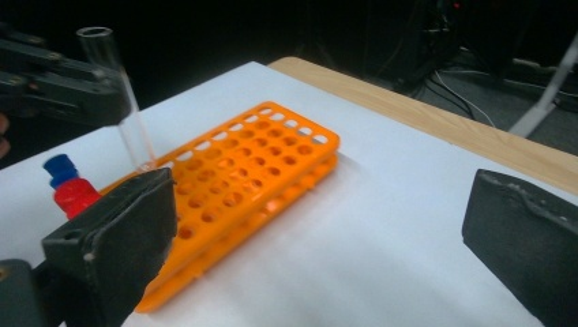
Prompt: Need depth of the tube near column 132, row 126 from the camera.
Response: Approximately 19.0 centimetres

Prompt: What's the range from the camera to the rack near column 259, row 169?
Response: Approximately 28.6 centimetres

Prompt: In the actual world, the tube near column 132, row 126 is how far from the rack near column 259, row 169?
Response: Approximately 12.4 centimetres

